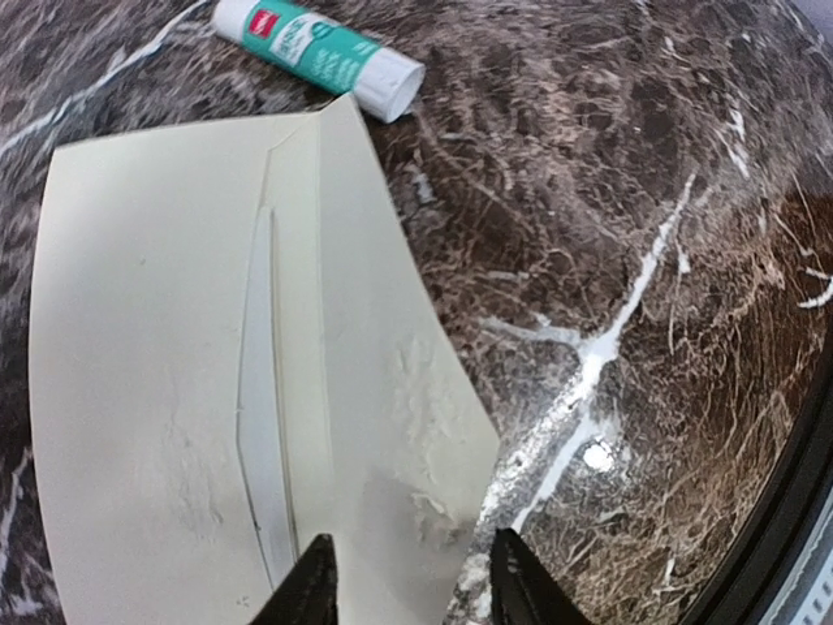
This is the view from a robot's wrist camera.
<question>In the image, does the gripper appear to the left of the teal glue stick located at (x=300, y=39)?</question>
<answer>No</answer>
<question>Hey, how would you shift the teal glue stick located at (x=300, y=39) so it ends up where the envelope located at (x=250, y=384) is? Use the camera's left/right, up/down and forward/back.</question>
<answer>Left 11 millimetres; down 114 millimetres; back 0 millimetres</answer>
